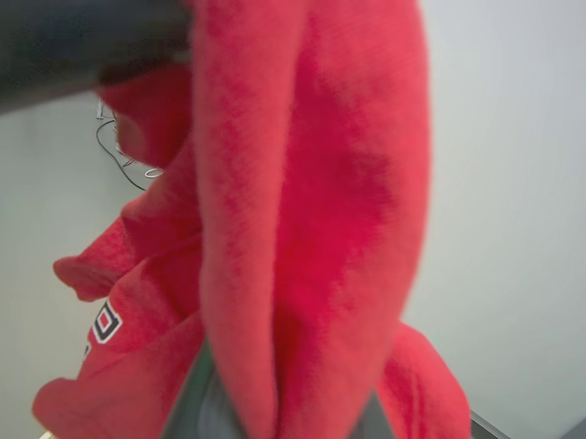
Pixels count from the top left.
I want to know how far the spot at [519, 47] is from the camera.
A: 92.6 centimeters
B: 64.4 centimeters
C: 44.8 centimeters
C
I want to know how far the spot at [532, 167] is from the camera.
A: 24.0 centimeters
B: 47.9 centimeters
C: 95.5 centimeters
B
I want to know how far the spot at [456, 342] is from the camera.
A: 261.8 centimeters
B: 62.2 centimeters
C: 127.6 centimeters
B
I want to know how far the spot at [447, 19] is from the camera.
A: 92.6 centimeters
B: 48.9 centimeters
B
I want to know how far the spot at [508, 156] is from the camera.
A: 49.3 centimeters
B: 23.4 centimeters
A
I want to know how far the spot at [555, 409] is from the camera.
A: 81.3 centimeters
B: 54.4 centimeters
B
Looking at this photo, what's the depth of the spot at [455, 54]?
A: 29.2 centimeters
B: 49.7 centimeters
B
